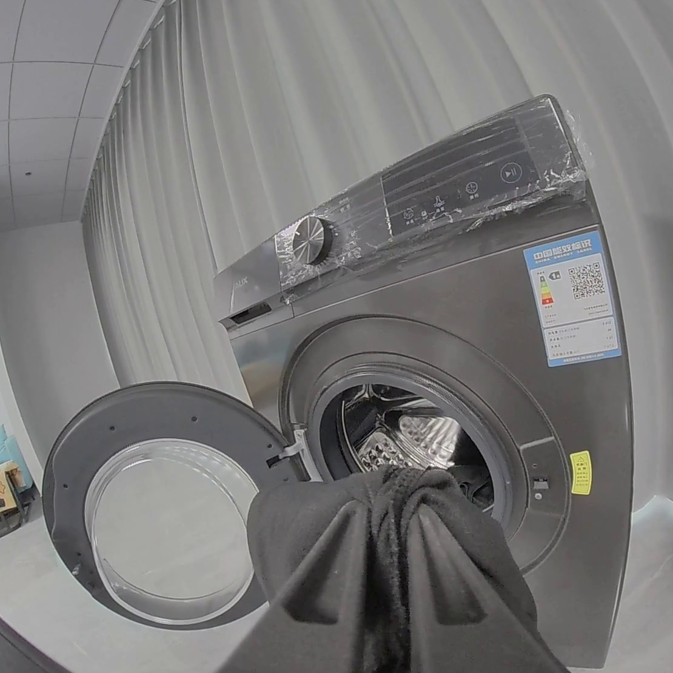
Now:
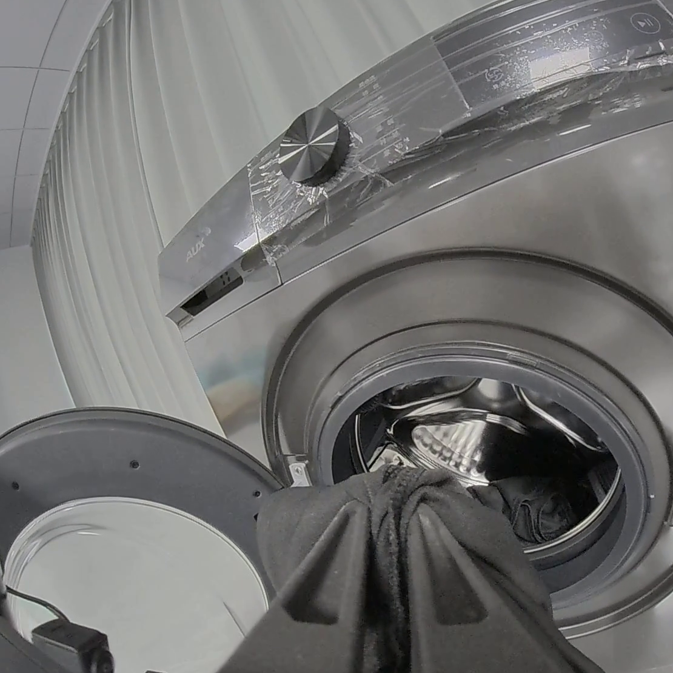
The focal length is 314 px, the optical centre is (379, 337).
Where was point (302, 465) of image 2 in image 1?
[302, 432]
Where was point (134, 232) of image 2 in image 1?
[184, 225]
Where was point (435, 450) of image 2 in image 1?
[418, 438]
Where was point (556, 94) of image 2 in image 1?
[440, 231]
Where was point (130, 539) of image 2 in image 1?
[186, 465]
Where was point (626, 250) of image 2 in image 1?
[479, 328]
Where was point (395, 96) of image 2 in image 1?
[357, 216]
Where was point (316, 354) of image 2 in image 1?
[313, 361]
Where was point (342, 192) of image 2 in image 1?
[327, 272]
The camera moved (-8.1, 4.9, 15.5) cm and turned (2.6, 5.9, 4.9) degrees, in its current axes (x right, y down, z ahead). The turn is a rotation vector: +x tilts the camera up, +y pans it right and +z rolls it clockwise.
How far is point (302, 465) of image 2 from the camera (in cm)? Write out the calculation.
Match in image 1: (302, 432)
Lens distortion: too large to triangulate
Estimated depth ≈ 34.1 cm
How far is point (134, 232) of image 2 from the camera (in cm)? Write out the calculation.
Match in image 1: (184, 225)
Lens distortion: too large to triangulate
Estimated depth ≈ 107.6 cm
